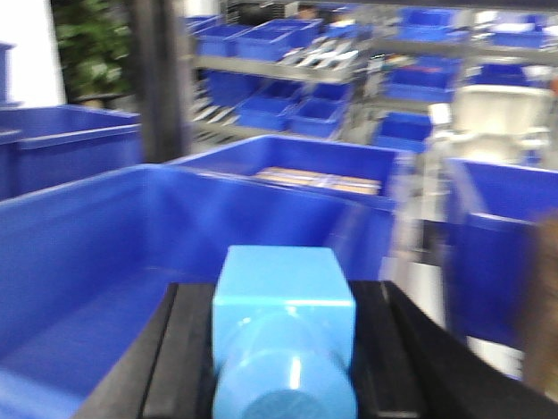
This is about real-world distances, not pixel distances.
**How far apart, point to point, are the spot at pixel (483, 119) and the spot at pixel (487, 238)?**
About 1.866 metres

**I'd like the distance from the camera to the spot at pixel (488, 386).**
About 0.072 metres

**What's the range from the camera to the spot at pixel (250, 277)?**
About 0.101 metres

**In terms of distance from the camera, does the spot at pixel (487, 238) exceed the spot at pixel (74, 128)? Write 1 for yes and 0 for no.**
0

**Which sits in front relative to the camera, the spot at pixel (303, 172) or the spot at pixel (121, 395)?**
The spot at pixel (121, 395)

**How much distance separates the camera from the spot at pixel (483, 119)?**
About 2.194 metres

**Straight-line distance, the spot at pixel (121, 395) to the spot at pixel (488, 386)?**
About 0.060 metres

**I'm wondering how far the spot at pixel (303, 172) is from the spot at pixel (74, 128).**
About 0.564 metres

